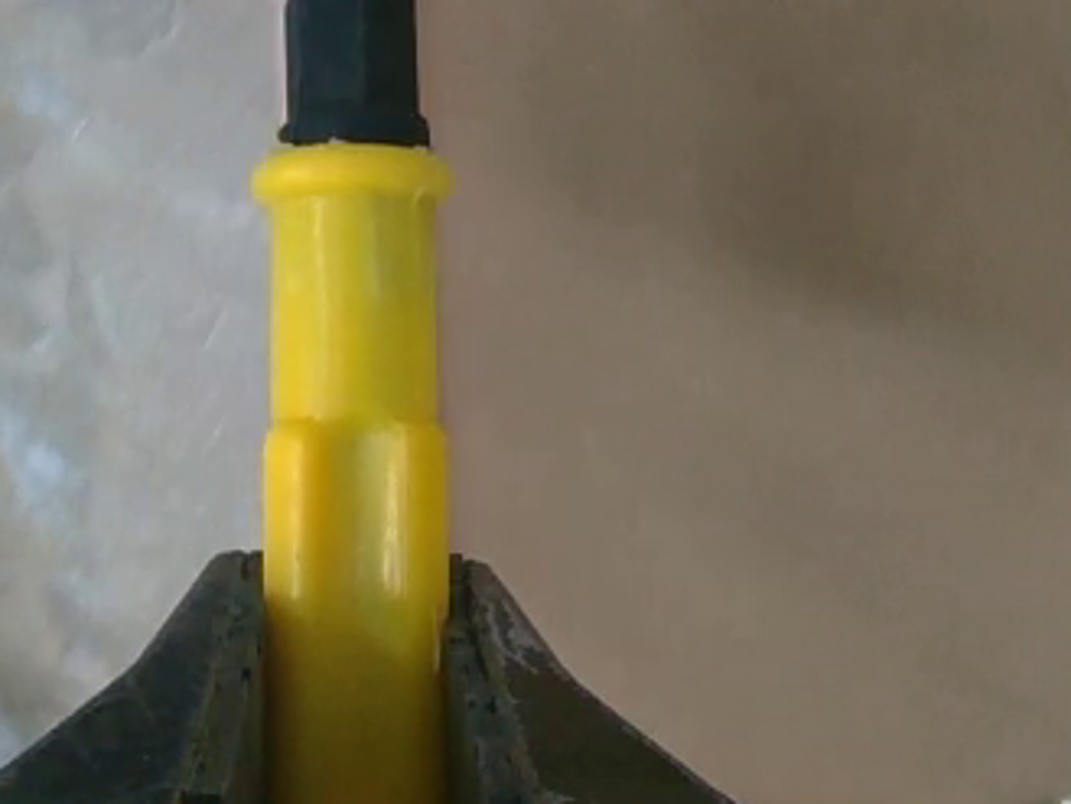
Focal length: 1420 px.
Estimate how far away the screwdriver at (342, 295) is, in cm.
13.1
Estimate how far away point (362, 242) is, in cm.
12.7
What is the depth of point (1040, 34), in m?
0.172
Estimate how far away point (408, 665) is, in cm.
12.2
